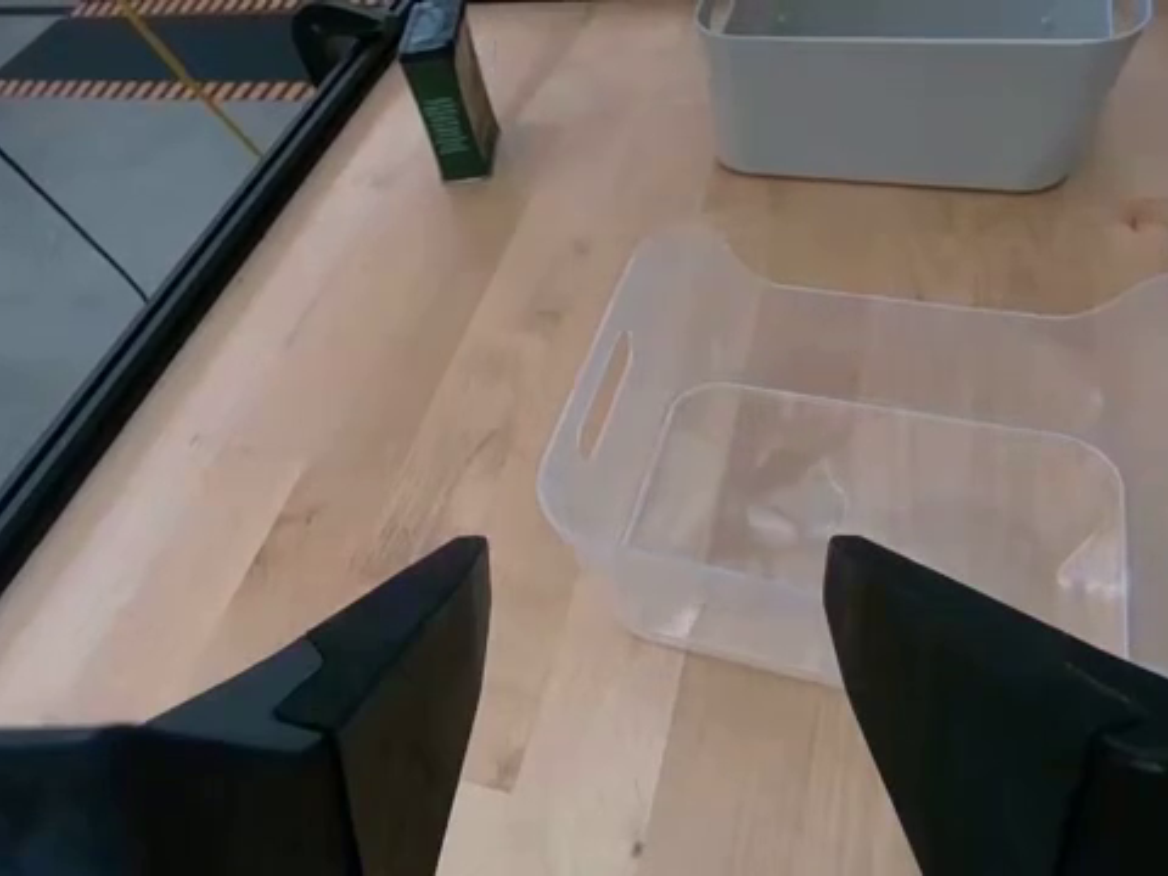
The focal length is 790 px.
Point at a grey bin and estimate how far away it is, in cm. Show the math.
Position in the image: (918, 93)
Opposite edges: (711, 96), (1105, 96)
Size in the image = 1105 - 711 = 394 px
Actual size: about 17.4 cm
Depth = focal length * actual size / size in the image = 790 * 17.4 / 394 = 34.9 cm
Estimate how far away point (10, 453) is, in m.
1.61
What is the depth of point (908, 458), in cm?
31.4
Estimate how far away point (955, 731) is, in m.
0.07
